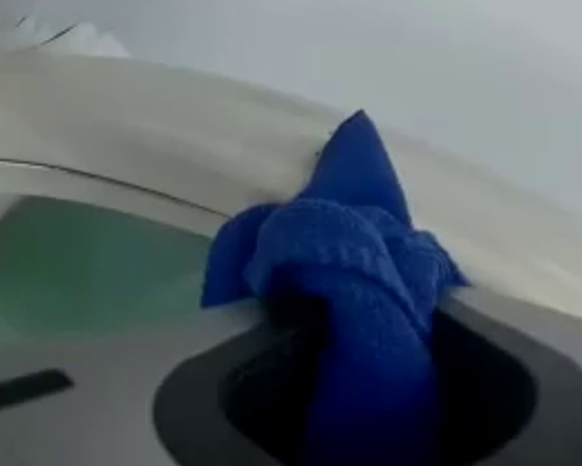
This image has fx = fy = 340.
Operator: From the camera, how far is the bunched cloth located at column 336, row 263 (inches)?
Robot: 3.5
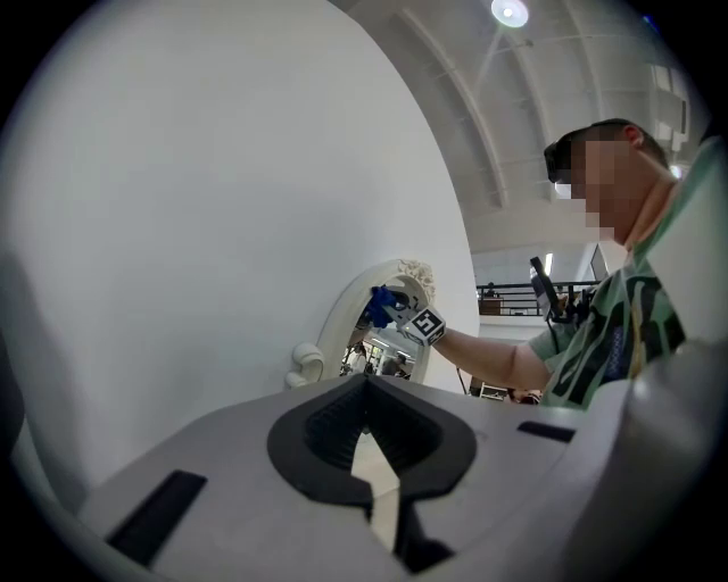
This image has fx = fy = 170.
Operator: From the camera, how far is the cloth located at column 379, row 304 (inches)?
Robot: 17.8
